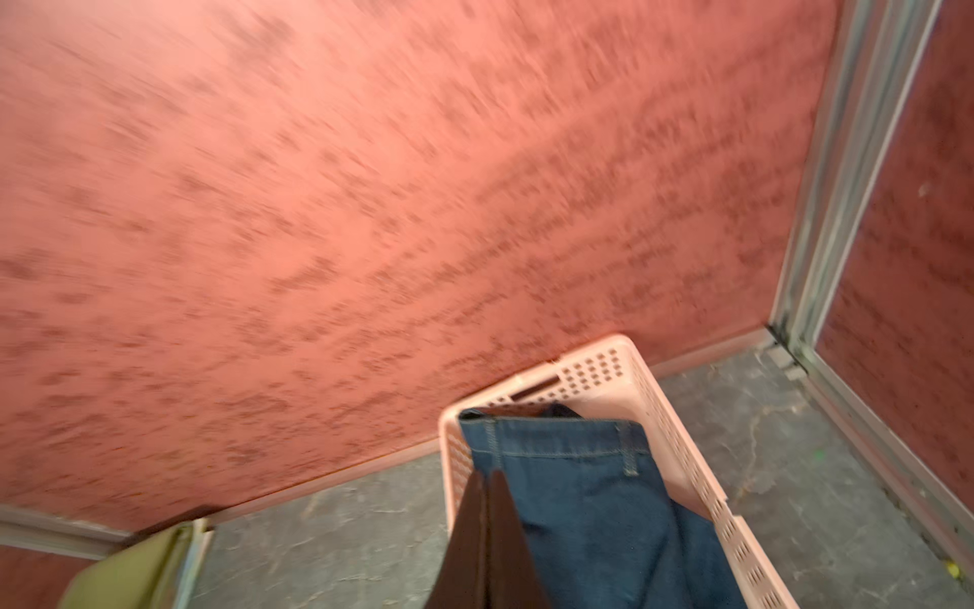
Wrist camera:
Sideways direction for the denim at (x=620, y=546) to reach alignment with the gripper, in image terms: left.
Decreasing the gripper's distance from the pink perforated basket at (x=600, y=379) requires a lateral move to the right.
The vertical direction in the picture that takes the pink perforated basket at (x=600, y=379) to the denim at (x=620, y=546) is down.
